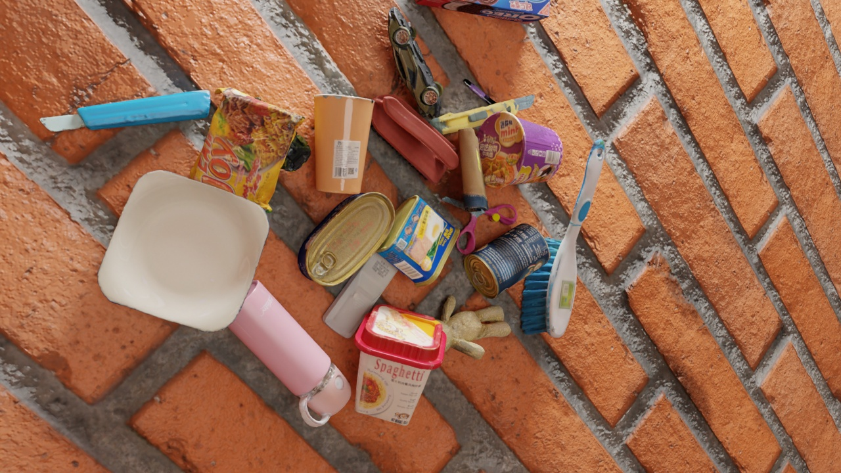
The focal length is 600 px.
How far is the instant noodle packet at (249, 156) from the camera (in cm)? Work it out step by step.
Opposite edges: (211, 120), (307, 159)
True size across the line of sight ≈ 12.5 cm
Size in the image = √((307 − 211)² + (159 − 120)²) = 104 px
Depth = focal length × true size / size in the image = 600 × 12.5 / 104 = 72.1 cm
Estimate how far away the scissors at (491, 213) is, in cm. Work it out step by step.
Opposite edges: (458, 238), (516, 219)
True size across the line of sight ≈ 9.5 cm
Size in the image = √((516 − 458)² + (238 − 219)²) = 61 px
Depth = focal length × true size / size in the image = 600 × 9.5 / 61 = 93.4 cm
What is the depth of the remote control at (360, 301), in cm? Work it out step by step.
Opposite edges: (384, 259), (333, 331)
True size across the line of sight ≈ 12.2 cm
Size in the image = √((384 − 333)² + (331 − 259)²) = 88 px
Depth = focal length × true size / size in the image = 600 × 12.2 / 88 = 83.2 cm
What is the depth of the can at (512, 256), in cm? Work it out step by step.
Opposite edges: (470, 283), (542, 236)
True size across the line of sight ≈ 13.0 cm
Size in the image = √((542 − 470)² + (283 − 236)²) = 86 px
Depth = focal length × true size / size in the image = 600 × 13.0 / 86 = 90.7 cm
